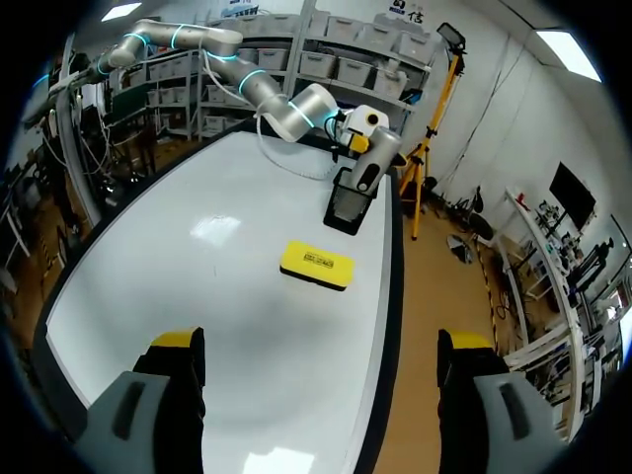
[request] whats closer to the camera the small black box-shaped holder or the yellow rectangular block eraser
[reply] the yellow rectangular block eraser
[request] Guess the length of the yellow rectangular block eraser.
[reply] 108 millimeters
